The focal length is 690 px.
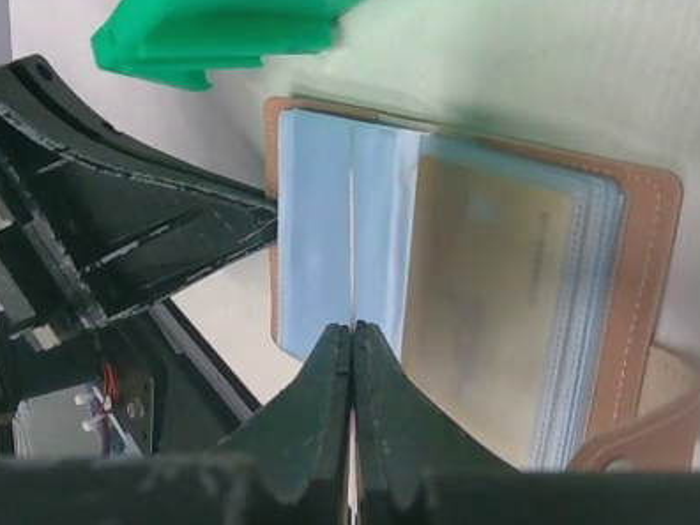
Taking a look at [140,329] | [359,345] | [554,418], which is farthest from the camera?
[140,329]

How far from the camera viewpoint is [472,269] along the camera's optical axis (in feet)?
0.659

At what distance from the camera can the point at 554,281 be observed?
18.0 centimetres

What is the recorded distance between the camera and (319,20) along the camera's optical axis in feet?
0.762

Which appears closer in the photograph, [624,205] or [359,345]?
[359,345]

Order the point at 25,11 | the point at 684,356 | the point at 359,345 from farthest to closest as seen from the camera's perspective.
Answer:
the point at 25,11 → the point at 684,356 → the point at 359,345

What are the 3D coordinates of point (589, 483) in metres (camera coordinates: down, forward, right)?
(0.011, 0.033, 0.011)

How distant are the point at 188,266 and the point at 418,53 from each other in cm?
12.0

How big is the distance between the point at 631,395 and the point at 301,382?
10.2cm

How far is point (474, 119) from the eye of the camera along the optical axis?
201 millimetres

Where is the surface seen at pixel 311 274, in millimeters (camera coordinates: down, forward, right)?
(4, 261, -14)

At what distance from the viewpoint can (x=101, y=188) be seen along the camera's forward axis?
0.834 ft

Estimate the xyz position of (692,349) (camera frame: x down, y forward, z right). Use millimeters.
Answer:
(20, 157, 79)

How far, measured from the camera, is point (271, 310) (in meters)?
0.294

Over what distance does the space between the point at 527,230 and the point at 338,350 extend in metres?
0.082

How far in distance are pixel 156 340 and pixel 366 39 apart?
0.258 meters

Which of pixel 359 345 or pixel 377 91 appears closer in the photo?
pixel 359 345

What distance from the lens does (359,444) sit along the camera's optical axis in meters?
0.086

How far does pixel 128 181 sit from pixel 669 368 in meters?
0.191

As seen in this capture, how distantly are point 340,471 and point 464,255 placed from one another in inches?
5.25

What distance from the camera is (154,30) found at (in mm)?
185

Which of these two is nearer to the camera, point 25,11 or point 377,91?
point 377,91

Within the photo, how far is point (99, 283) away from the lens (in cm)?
25.8
